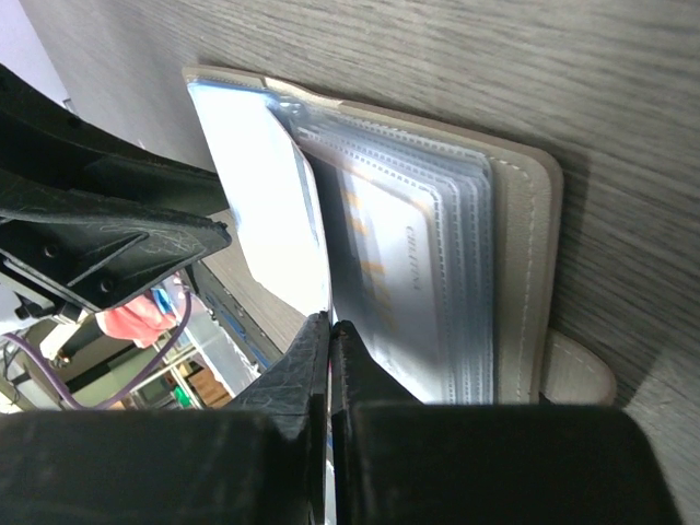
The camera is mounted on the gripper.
What is the distance between the camera and the surface at column 573, row 384?
Answer: Approx. 10.3 cm.
Where along the depth axis is the surface at column 548, row 33, counting from the camera?
Answer: Approx. 7.0 cm.
Who is nearer to the camera, the surface at column 293, row 252 or the surface at column 498, row 100?
Answer: The surface at column 498, row 100.
how far apart the surface at column 293, row 252 and the surface at column 172, row 254
Answer: Approx. 6.8 cm.
Need depth of the surface at column 172, row 254 from the camera.
Answer: Approx. 21.1 cm.
